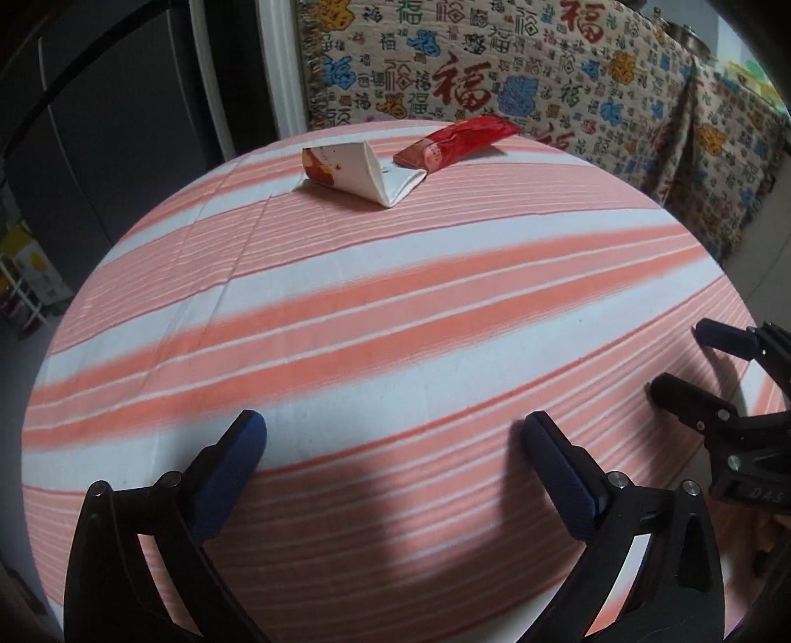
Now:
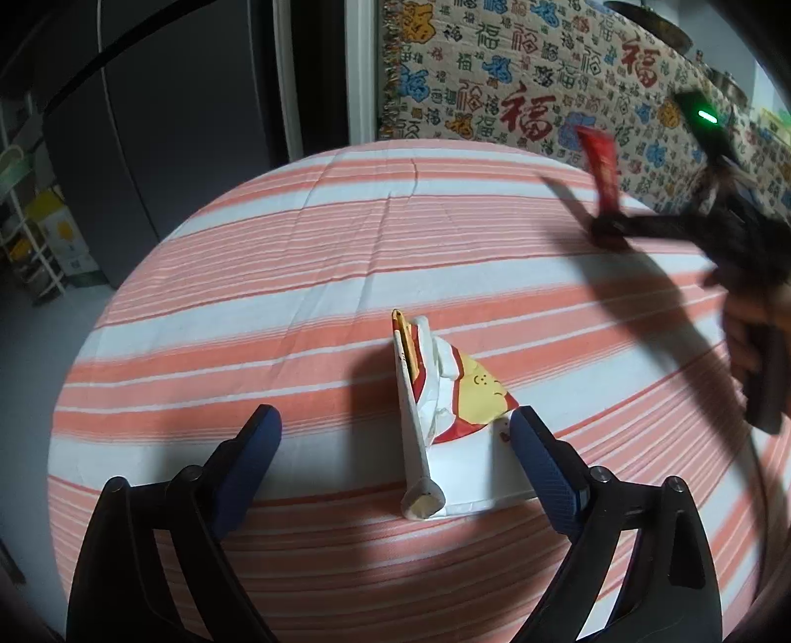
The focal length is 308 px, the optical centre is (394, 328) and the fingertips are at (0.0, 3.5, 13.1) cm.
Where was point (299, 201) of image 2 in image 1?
[193, 216]
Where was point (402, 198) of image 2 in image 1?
[282, 195]
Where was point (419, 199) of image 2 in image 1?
[296, 193]
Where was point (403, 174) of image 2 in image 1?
[292, 170]
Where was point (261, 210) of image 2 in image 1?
[164, 231]
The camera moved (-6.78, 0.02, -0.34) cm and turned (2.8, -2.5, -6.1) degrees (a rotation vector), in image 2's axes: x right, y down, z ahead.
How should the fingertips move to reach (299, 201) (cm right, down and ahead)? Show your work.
Match in image 1: (193, 216)
Lens distortion: too large to triangulate
Depth by eye ~ 20.5 cm
Right of the camera ~ -7.0 cm
Down from the camera ~ -9.4 cm
From the fingertips = (right, down, depth) - fingertips = (-7.0, -9.4, 20.5) - (0.0, 3.5, 13.1) = (-7.0, -12.9, 7.4) cm
Between the fingers? no
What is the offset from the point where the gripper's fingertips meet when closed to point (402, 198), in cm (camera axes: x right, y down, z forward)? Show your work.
Match in image 1: (282, 195)
Lens distortion: too large to triangulate
Depth by eye ~ 20.8 cm
Right of the camera ~ 0.6 cm
Down from the camera ~ -9.4 cm
From the fingertips = (right, down, depth) - fingertips = (0.6, -9.4, 20.8) - (0.0, 3.5, 13.1) = (0.6, -12.9, 7.7) cm
Between the fingers? no
